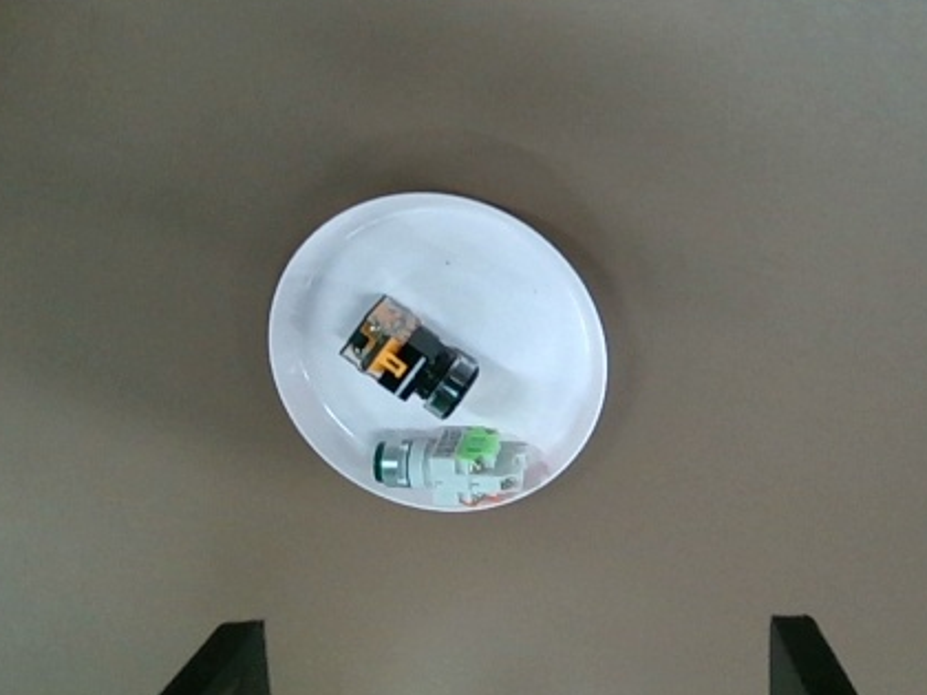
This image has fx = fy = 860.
Question: Please report the distance between the lens and the plate at column 469, row 265. Answer in inches.
Answer: Around 17.8 in.

Question: Which way should you move, and how far in each direction, so you point directly at the plate at column 469, row 265 in inches?
Answer: 1.7 in to the left and 2.2 in up to line up with the plate at column 469, row 265.

